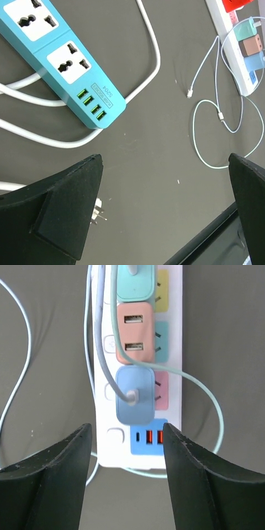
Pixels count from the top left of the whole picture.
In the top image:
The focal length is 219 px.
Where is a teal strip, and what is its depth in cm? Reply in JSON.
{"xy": [60, 58], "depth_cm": 21.9}
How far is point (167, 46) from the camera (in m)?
0.40
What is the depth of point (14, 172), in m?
0.22
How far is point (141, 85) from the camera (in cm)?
34.0
